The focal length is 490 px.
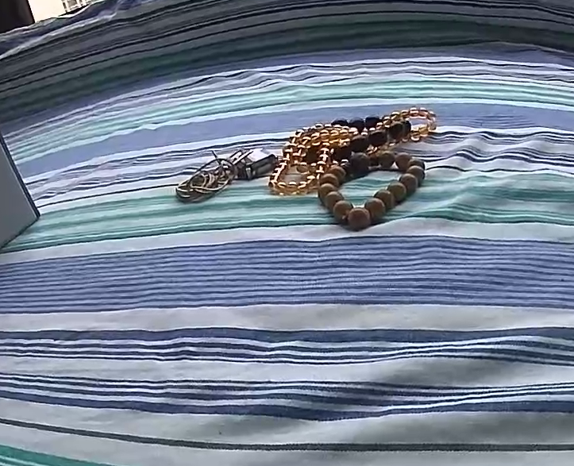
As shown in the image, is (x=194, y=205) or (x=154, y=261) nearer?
(x=154, y=261)

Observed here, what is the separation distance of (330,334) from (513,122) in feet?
0.834

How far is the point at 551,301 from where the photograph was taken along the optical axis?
19.3 centimetres

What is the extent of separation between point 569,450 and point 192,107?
453mm

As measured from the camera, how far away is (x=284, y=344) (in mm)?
201

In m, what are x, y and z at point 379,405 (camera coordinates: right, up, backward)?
(0.034, -0.062, -0.168)

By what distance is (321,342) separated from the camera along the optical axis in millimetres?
198

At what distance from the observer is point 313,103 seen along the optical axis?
43.1cm

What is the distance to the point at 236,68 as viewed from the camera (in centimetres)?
58.3

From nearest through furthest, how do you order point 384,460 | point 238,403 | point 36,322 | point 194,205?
point 384,460 < point 238,403 < point 36,322 < point 194,205

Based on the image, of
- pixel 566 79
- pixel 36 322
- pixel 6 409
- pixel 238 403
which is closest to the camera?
pixel 238 403

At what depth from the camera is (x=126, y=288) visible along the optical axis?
0.256 meters

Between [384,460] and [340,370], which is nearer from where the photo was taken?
[384,460]

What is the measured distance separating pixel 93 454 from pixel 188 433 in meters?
0.042

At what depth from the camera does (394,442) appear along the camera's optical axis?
0.152 meters

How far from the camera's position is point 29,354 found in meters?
0.230

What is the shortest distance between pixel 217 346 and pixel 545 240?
0.173 metres

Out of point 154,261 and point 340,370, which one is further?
point 154,261

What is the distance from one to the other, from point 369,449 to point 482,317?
7.9 centimetres

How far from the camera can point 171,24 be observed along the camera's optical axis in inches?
24.33

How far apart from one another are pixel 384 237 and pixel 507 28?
445 millimetres

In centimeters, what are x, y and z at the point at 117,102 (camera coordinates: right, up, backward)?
(-21.4, 17.6, -58.8)

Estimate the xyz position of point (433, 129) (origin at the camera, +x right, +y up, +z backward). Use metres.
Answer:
(0.104, 0.079, -0.342)
